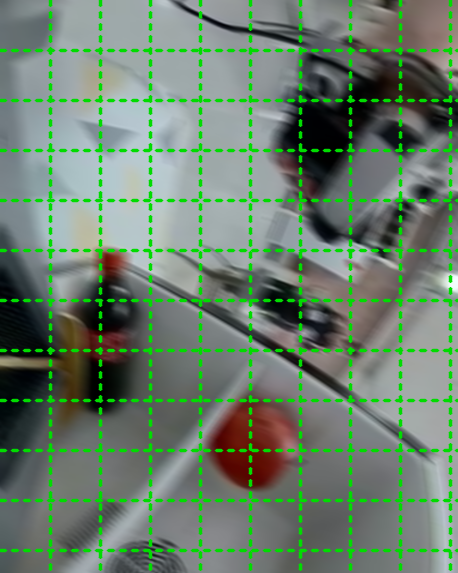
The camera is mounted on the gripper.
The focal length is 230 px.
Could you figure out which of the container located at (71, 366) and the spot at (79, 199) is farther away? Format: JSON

{"value": "spot at (79, 199)"}

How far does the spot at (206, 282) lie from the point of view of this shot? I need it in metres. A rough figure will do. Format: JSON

{"value_m": 1.84}

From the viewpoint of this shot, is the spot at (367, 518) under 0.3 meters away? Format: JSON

{"value": true}

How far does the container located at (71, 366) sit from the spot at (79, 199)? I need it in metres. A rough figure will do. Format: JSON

{"value_m": 0.21}

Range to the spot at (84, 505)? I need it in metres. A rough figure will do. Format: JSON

{"value_m": 0.15}

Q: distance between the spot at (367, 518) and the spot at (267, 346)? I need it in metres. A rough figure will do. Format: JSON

{"value_m": 0.21}

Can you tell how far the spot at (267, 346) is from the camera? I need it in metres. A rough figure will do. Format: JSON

{"value_m": 0.23}

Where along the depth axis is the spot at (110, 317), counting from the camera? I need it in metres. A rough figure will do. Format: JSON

{"value_m": 0.23}

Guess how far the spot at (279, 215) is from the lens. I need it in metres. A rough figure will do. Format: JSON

{"value_m": 4.13}

